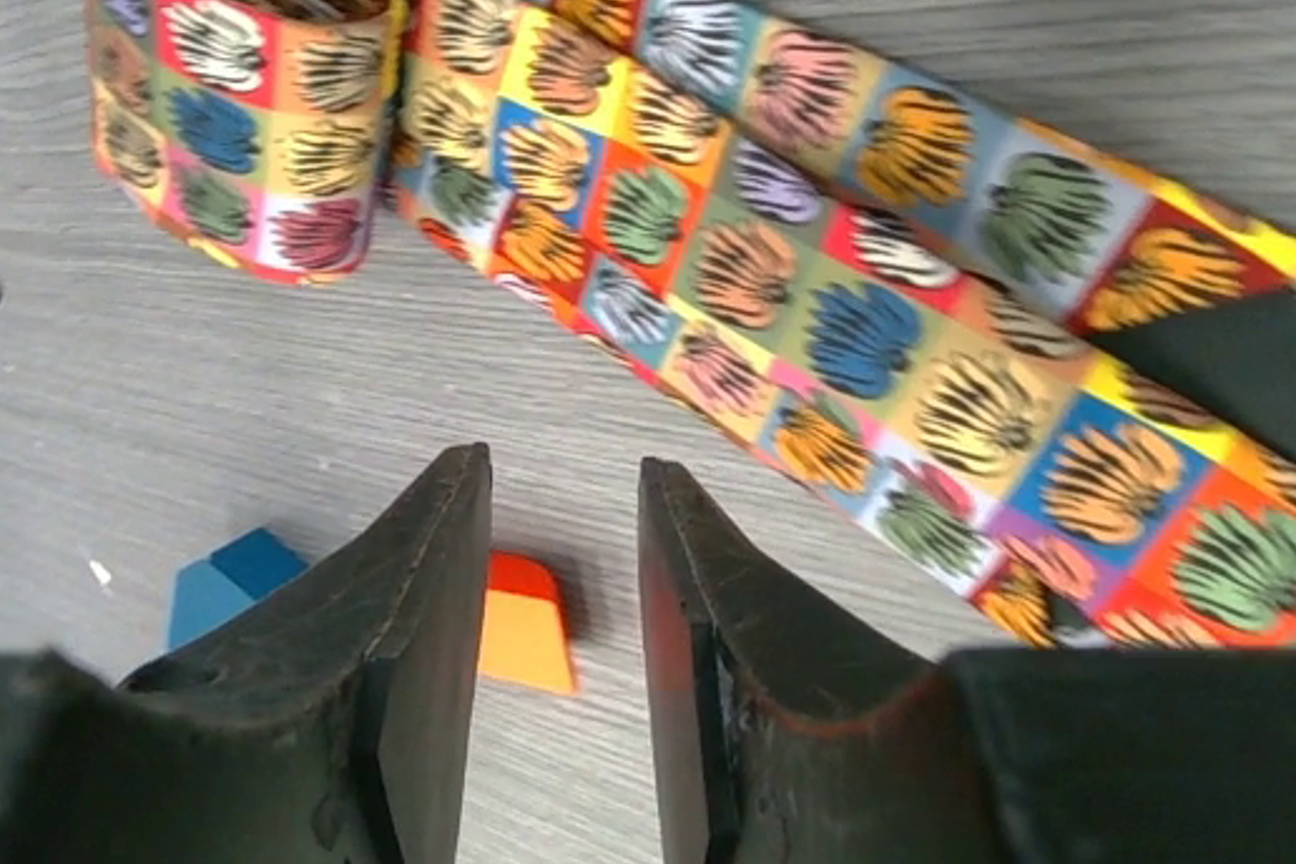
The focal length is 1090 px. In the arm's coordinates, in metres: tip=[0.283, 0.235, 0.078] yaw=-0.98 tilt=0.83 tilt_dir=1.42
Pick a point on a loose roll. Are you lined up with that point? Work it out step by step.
Loose roll: at (237, 48)
Going straight down, the gripper lands at: (747, 370)
Offset right in the image ~ -0.082 m
Offset up in the image ~ 0.052 m
Image right, in the arm's axes = (cos(yaw), sin(yaw)) = (cos(-0.98), sin(-0.98)) = (0.557, -0.830)
Image up, in the arm's axes = (-sin(yaw), cos(yaw)) = (0.830, 0.557)
Move = offset right * image right + offset up * image up = -0.082 * (0.557, -0.830) + 0.052 * (0.830, 0.557) = (-0.003, 0.097) m
Target = tip + move = (0.283, 0.235) + (-0.003, 0.097) = (0.280, 0.332) m
Length of the move = sqrt((-0.003)**2 + 0.097**2) = 0.097 m
Lined up (within 0.02 m)? 0.097 >= 0.02, so no
